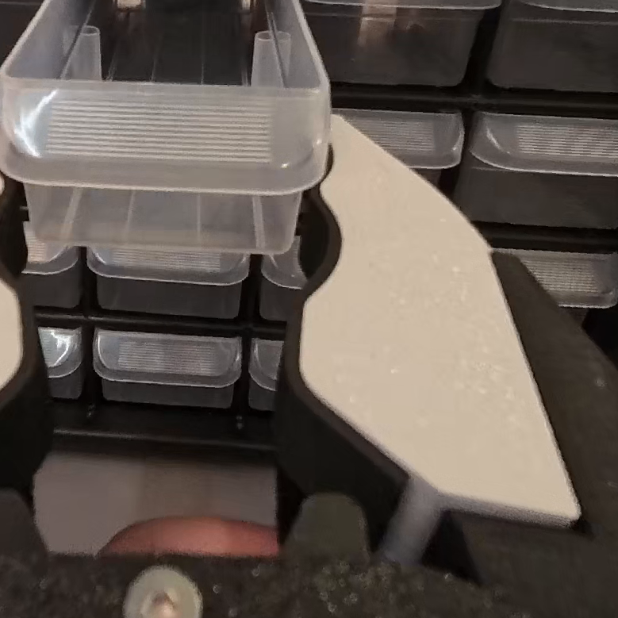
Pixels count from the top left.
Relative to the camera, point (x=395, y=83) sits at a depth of 19.2 cm.
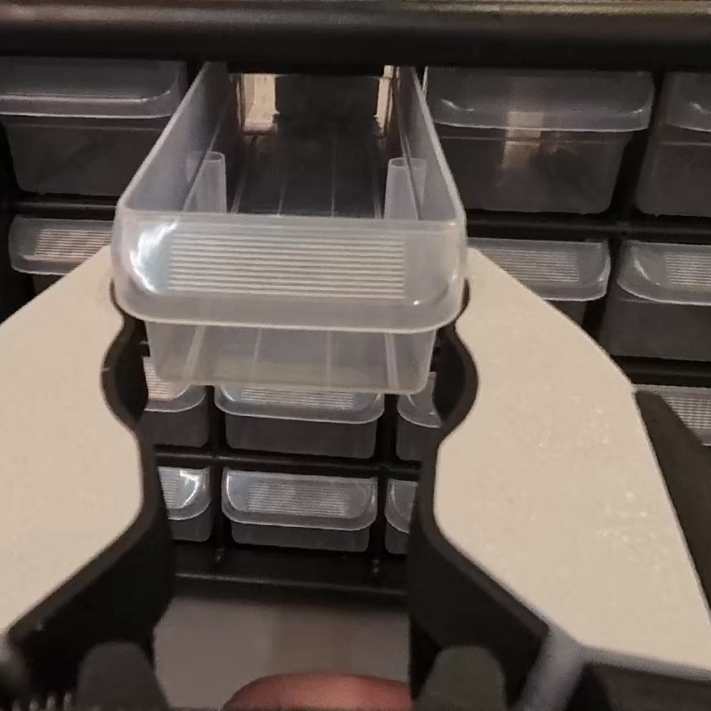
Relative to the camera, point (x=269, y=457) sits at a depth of 24.0 cm.
